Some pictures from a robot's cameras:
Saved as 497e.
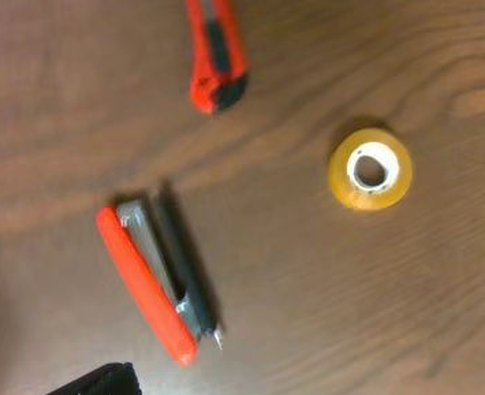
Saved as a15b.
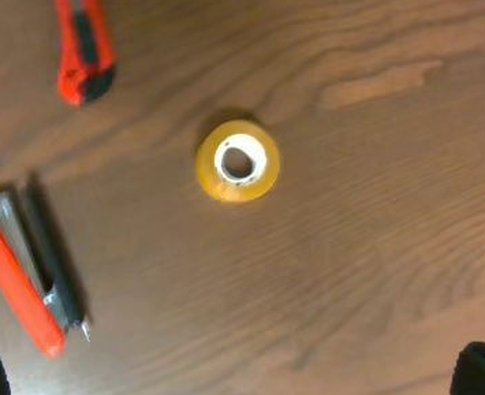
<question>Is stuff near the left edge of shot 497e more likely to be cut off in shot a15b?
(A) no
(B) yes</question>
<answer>(B)</answer>
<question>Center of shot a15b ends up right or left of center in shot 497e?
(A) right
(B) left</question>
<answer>(A)</answer>
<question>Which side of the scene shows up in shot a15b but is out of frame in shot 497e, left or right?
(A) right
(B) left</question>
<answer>(A)</answer>
